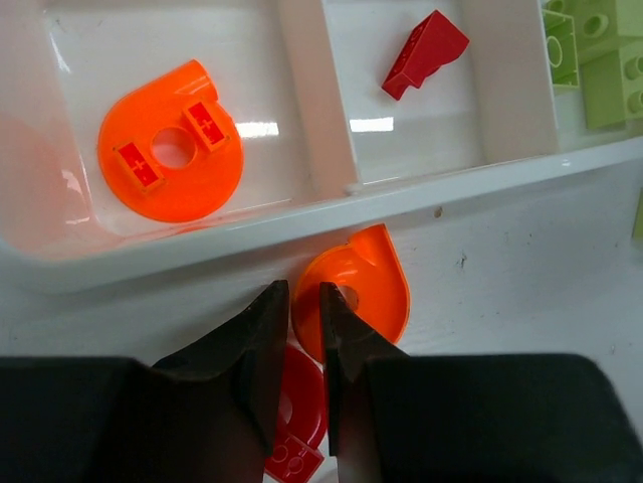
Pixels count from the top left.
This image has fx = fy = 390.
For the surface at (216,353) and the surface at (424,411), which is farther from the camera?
surface at (216,353)
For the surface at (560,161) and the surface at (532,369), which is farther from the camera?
surface at (560,161)
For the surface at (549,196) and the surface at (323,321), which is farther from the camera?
surface at (549,196)
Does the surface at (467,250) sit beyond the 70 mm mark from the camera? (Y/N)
Y.
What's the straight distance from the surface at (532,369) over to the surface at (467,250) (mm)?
161
